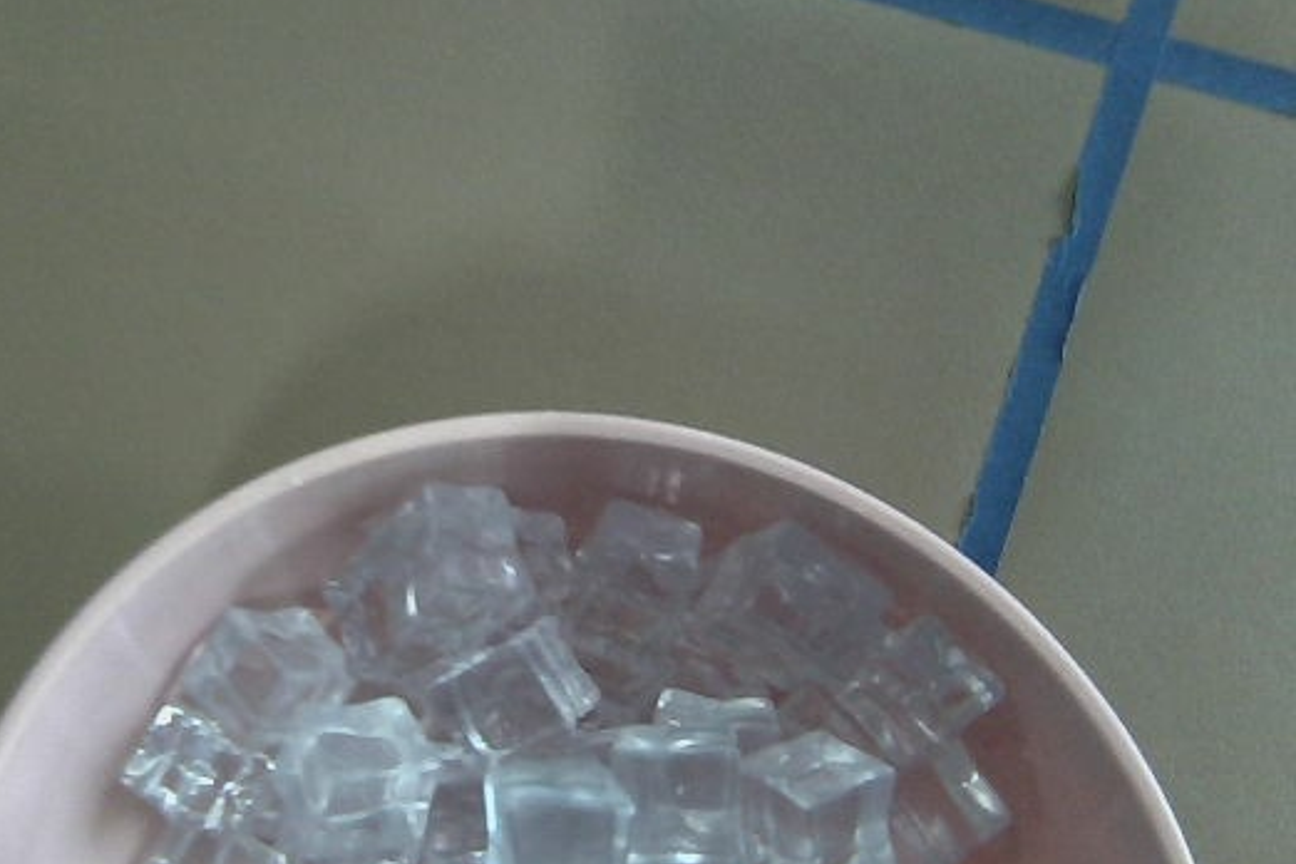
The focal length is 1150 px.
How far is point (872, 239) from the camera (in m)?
0.267
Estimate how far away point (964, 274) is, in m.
0.265
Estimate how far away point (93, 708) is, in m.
0.200
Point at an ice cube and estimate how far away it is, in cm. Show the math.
Pixel: (266, 666)
Edge pixels: (193, 705), (326, 633)
Size in pixels = √((326 − 193)² + (705 − 633)²) = 151 px
Actual size ≈ 2.9 cm
Distance from the camera = focal length × actual size ÷ size in pixels = 1150 × 2.9 ÷ 151 = 22.1 cm
